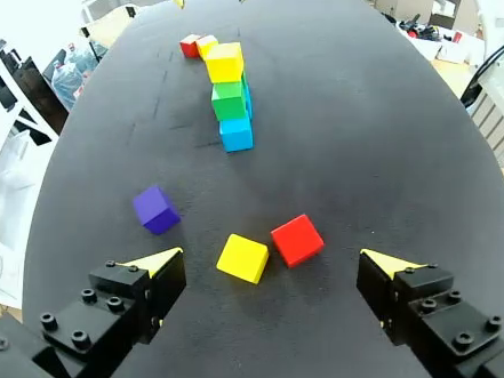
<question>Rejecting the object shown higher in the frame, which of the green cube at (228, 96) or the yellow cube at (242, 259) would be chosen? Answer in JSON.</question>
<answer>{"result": "the yellow cube"}</answer>
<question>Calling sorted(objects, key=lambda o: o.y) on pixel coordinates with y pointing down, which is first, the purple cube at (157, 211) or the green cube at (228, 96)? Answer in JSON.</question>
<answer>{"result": "the green cube"}</answer>
